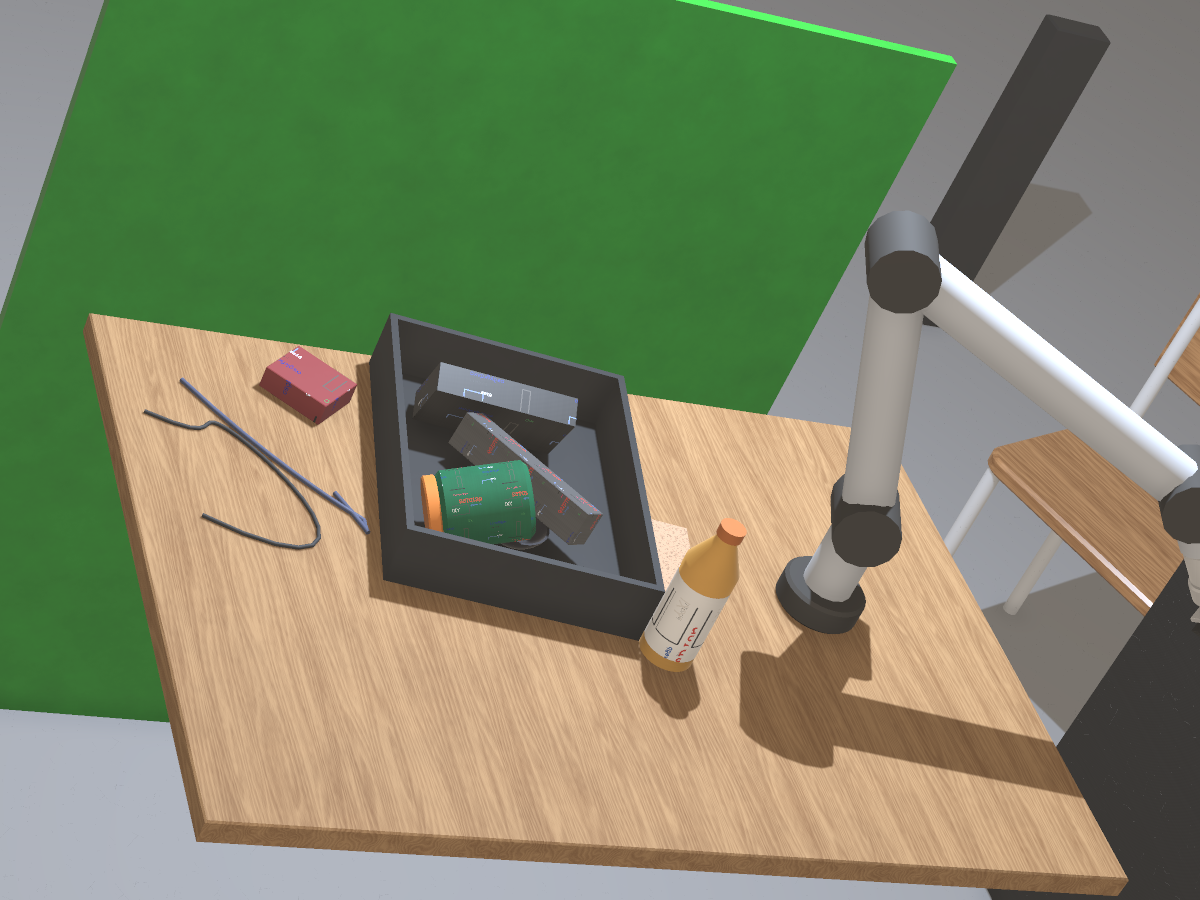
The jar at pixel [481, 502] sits 2.88 m from the camera.
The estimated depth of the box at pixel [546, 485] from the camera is 3.00 m.
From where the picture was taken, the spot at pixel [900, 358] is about 2.91 m away.
